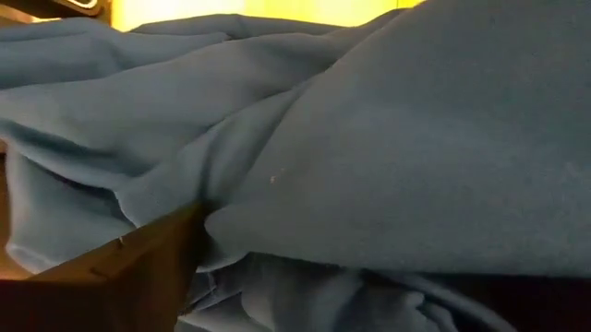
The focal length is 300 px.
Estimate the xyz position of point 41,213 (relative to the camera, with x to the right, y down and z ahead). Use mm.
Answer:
(-102, 20, 121)

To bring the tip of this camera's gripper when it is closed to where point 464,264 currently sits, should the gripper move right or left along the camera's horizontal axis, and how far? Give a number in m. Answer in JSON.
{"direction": "right", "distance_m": 0.029}

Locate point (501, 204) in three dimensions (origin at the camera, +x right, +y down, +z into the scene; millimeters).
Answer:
(47, 9, 67)

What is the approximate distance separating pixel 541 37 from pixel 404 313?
78mm

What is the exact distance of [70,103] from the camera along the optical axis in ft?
0.392

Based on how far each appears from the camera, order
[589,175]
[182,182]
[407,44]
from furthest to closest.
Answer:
[182,182] > [407,44] > [589,175]

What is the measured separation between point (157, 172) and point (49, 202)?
0.169 ft

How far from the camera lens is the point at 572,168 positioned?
0.064 metres

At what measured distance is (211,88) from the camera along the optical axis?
0.376 ft

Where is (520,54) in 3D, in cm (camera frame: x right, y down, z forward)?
(5.8, -2.8, 7.6)

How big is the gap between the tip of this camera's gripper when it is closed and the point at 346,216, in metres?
0.030

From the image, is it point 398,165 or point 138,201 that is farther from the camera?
point 138,201

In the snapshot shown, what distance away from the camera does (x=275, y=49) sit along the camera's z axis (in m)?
0.115

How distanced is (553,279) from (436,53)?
5.9 centimetres

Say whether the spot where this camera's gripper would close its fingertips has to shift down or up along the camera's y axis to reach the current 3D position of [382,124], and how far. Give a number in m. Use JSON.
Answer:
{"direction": "up", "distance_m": 0.030}

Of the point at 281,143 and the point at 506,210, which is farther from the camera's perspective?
the point at 281,143

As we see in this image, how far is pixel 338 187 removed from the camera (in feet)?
0.269

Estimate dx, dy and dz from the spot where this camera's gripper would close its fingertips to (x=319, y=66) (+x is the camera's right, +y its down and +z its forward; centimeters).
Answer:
(-0.1, -5.6, 0.4)

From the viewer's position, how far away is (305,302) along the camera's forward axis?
89 mm

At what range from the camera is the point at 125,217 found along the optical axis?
120 mm

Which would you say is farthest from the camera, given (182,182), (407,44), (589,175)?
(182,182)

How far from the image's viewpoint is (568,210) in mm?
61

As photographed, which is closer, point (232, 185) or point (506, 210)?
point (506, 210)

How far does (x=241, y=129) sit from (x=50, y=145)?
0.082 meters

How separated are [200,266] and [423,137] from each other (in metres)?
0.079

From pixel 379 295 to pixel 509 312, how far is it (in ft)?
0.099

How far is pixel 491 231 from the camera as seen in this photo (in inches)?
2.61
